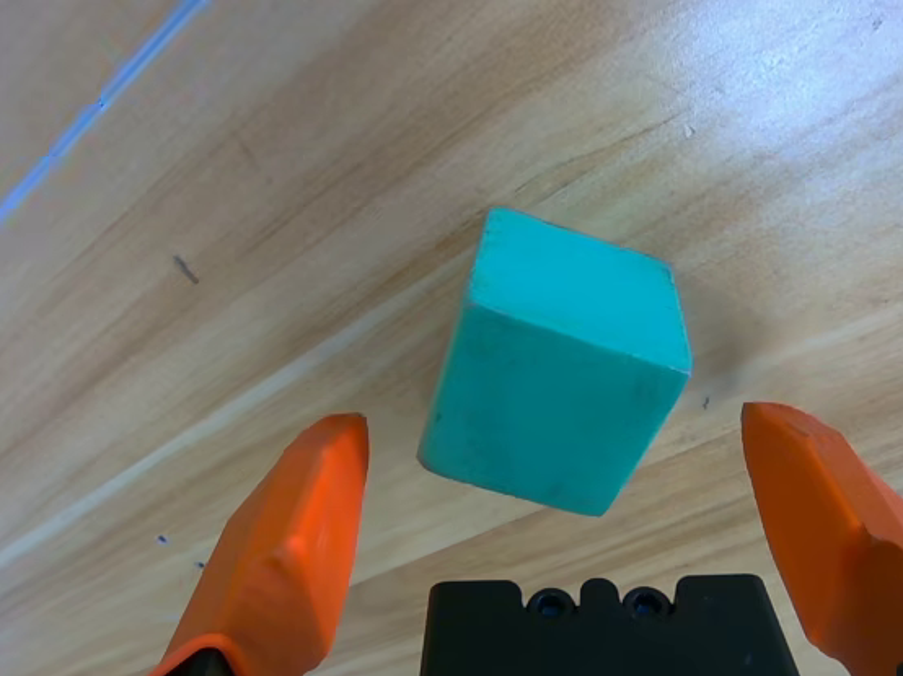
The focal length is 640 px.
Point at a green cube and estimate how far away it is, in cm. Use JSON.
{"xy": [556, 385], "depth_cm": 11.0}
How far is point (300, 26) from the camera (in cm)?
11.5
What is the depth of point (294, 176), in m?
0.13
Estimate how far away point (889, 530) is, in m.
0.09
